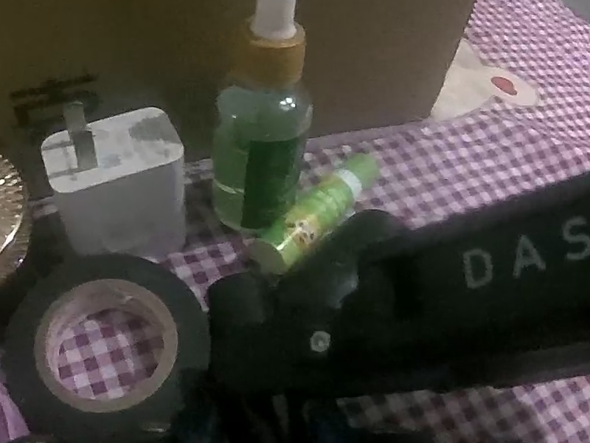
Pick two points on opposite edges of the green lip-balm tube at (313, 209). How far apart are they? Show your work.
Actual size ~ 1.8 cm
Endpoints: (299, 195), (333, 231)
Apparent size = sqrt((333 - 299)**2 + (231 - 195)**2) = 50 px
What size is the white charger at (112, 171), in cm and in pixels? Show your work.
Actual size ~ 4.5 cm
Endpoints: (112, 116), (113, 252)
Apparent size = sqrt((113 - 112)**2 + (252 - 116)**2) = 136 px
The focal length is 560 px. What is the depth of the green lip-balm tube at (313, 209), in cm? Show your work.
Distance = focal length * actual size / apparent size = 560 * 1.8 / 50 = 20.2 cm
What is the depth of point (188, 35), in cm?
16.8
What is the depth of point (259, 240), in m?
0.192
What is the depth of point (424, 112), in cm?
25.0
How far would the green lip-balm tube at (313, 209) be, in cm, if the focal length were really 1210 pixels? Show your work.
Distance = focal length * actual size / apparent size = 1210 * 1.8 / 50 = 43.6 cm
